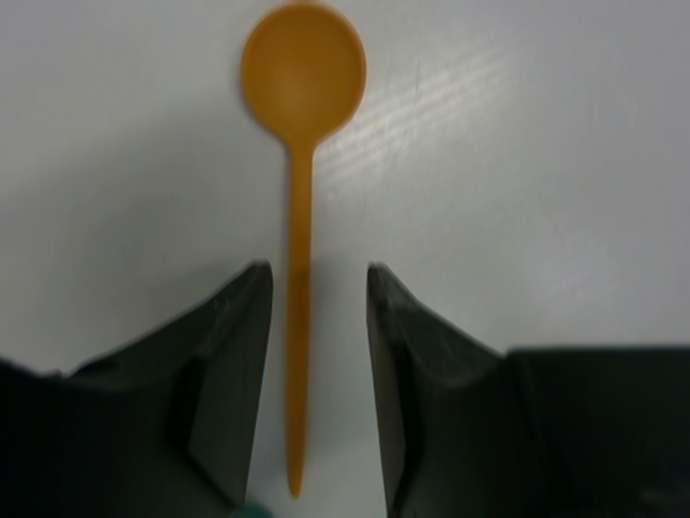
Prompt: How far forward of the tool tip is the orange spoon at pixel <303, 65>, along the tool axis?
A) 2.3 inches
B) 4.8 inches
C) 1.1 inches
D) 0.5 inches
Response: A) 2.3 inches

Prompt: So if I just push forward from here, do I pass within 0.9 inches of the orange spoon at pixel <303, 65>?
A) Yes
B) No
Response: B) No

